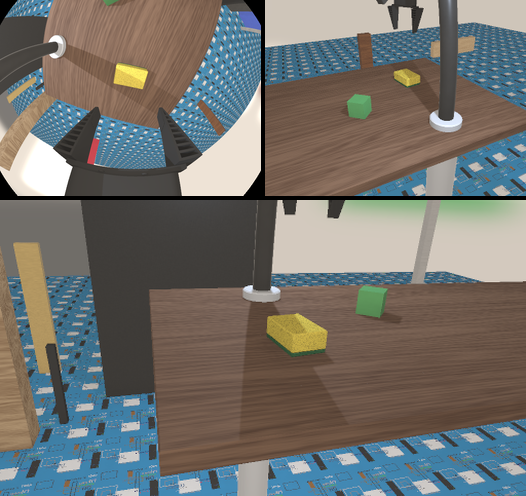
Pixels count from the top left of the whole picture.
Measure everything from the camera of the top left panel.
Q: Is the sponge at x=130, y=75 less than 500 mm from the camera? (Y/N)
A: Y
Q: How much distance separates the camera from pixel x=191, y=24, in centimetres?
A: 19.4 cm
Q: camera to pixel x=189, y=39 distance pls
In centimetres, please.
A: 22.6 cm
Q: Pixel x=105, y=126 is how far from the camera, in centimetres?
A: 165.9 cm
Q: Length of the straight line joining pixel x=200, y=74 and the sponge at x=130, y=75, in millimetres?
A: 1338 mm
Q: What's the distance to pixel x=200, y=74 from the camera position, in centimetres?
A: 106.9 cm
